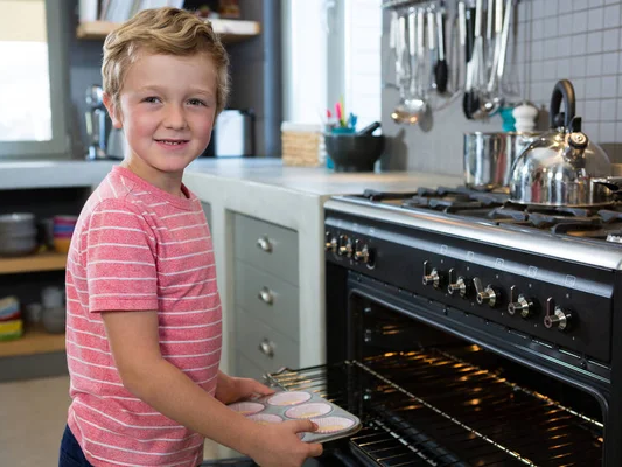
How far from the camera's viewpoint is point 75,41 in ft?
11.4

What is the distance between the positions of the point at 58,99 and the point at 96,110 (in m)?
0.18

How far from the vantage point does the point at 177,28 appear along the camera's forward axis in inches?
37.2

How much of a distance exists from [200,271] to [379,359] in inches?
27.5

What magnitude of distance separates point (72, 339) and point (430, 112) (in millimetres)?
1553

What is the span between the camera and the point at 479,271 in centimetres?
118

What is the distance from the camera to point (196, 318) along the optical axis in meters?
1.01

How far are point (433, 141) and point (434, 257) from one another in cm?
111

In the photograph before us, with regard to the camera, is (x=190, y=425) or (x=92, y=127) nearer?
(x=190, y=425)

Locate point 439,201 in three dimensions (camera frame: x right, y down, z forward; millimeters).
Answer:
(227, -57, 1422)

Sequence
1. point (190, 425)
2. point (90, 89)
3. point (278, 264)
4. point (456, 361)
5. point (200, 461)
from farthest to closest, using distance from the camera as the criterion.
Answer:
point (90, 89) > point (278, 264) > point (456, 361) > point (200, 461) > point (190, 425)

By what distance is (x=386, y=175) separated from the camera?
231 centimetres

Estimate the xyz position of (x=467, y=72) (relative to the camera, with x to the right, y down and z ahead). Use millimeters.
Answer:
(417, -428, 2146)

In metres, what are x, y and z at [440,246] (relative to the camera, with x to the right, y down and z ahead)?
(0.21, 0.02, 1.27)

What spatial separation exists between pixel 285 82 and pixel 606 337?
2699mm

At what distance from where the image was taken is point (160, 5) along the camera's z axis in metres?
3.31

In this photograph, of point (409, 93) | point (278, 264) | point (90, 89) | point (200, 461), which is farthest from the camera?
point (90, 89)

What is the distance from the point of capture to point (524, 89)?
195 centimetres

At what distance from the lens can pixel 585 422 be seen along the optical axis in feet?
4.34

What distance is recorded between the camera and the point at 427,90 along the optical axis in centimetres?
236

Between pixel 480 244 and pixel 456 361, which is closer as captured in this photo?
pixel 480 244

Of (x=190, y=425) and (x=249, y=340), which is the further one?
(x=249, y=340)

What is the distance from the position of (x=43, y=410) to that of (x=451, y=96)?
5.70 ft
